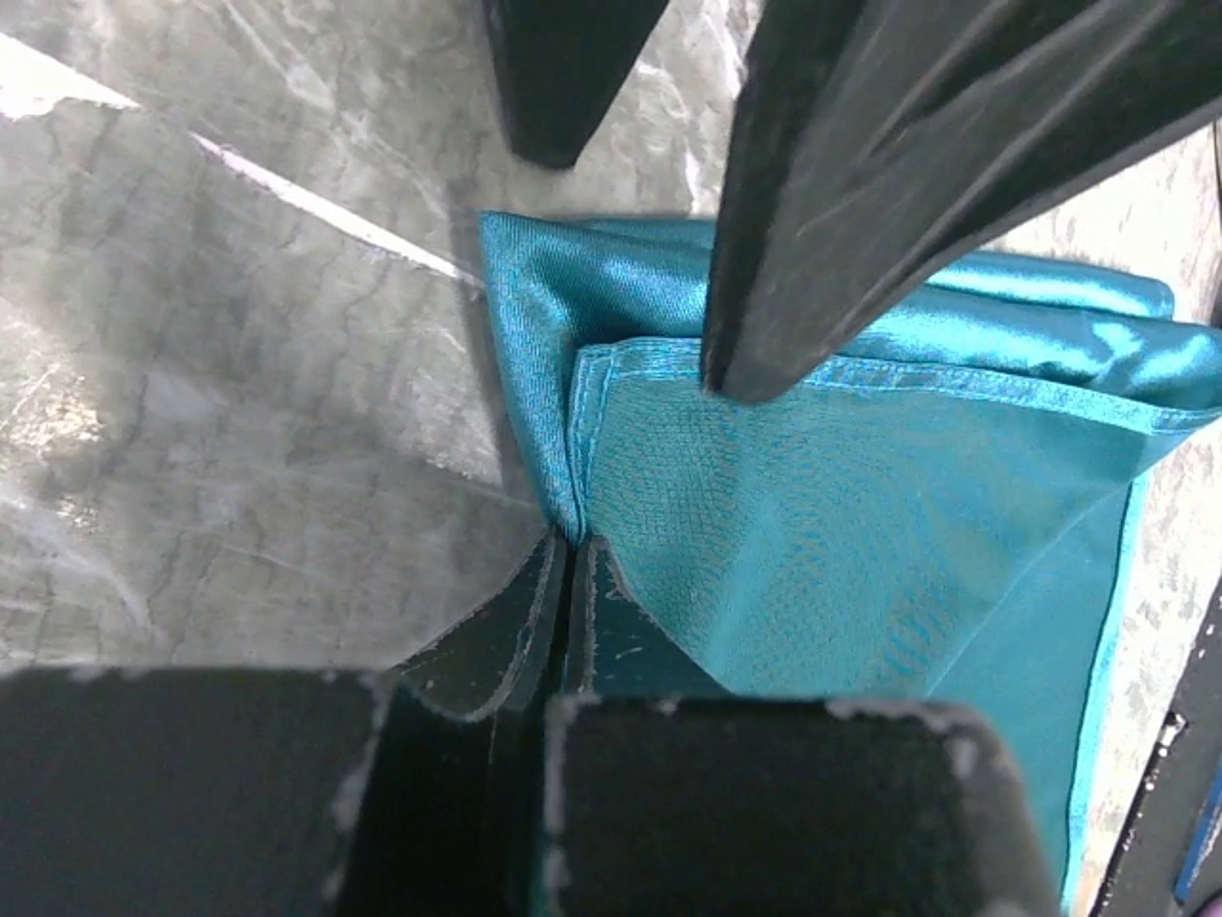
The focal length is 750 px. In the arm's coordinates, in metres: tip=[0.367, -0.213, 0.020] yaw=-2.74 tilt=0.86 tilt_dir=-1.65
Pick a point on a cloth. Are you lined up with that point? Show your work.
Cloth: at (909, 526)
Going straight down, the gripper lands at: (565, 544)
Gap right in the image ≈ 0.103 m
Gap up in the image ≈ -0.007 m, after correcting for the viewing angle (in raw pixels, the point is above the landing spot)
Image right, in the arm's axes = (cos(yaw), sin(yaw)) = (cos(-2.74), sin(-2.74)) = (-0.920, -0.391)
Image up, in the arm's axes = (-sin(yaw), cos(yaw)) = (0.391, -0.920)
Move = gap right × image right + gap up × image up = 0.103 × (-0.920, -0.391) + (-0.007) × (0.391, -0.920) = (-0.097, -0.034) m
Goal = tip + move = (0.367, -0.213) + (-0.097, -0.034) = (0.270, -0.247) m
Distance to move = √((-0.097)² + (-0.034)²) = 0.103 m
Lined up (within 0.02 m)? 0.103 ≥ 0.02, so no
